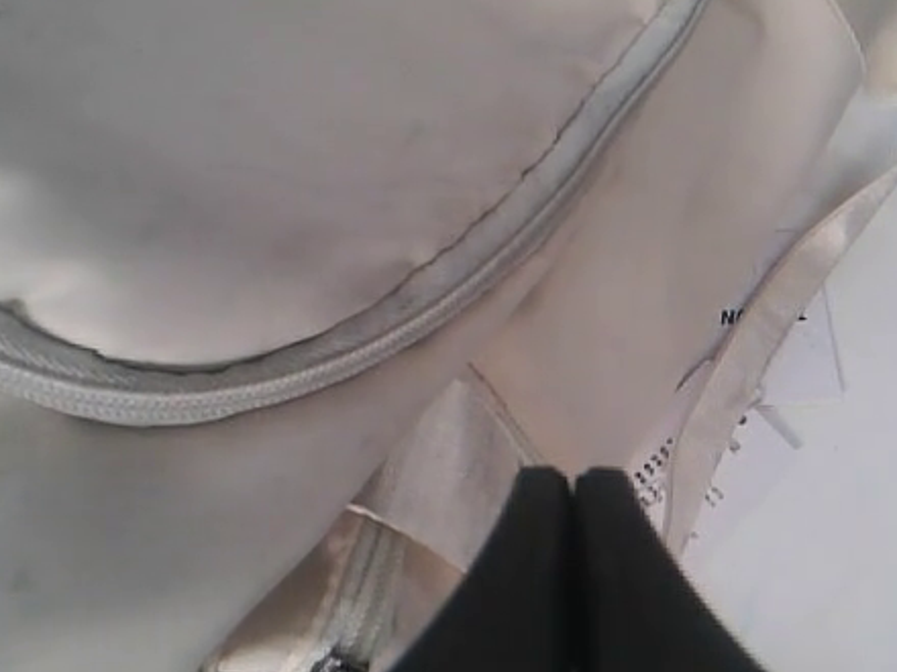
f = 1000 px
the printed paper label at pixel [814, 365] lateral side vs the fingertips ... Right
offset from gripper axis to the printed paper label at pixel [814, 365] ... 3.6 inches to the right, then 3.5 inches down
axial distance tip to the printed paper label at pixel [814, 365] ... 9.2 inches
